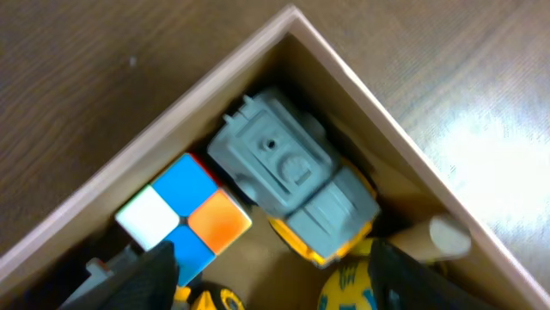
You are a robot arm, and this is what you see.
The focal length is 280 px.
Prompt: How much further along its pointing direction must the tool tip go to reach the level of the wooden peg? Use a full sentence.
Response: Along the gripper's pointing direction, the wooden peg lies ahead of the fingertips by 1.0 centimeters.

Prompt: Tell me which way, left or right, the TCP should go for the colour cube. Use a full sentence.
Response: With the gripper as reference, the colour cube sits to the left.

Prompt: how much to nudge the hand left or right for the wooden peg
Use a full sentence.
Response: The side offset from the fingertips to the wooden peg works out to 6.1 centimeters to the right.

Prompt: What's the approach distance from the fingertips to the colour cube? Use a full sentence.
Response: The forward distance from the fingertips along the gripper's pointing direction to the colour cube is 4.3 centimeters.

